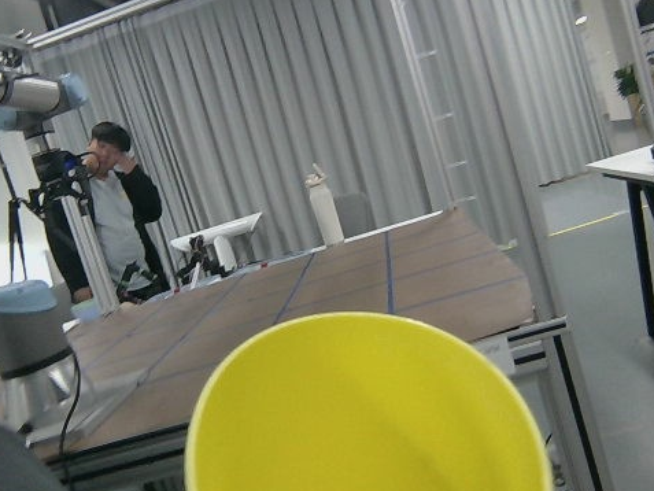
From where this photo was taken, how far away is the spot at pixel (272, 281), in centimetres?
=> 182 cm
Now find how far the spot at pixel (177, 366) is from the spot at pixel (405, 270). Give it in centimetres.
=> 53 cm
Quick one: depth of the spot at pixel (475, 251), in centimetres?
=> 137 cm
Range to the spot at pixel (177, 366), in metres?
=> 1.21 m
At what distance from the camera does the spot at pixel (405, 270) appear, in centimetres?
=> 141 cm
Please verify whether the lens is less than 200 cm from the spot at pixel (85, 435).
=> yes
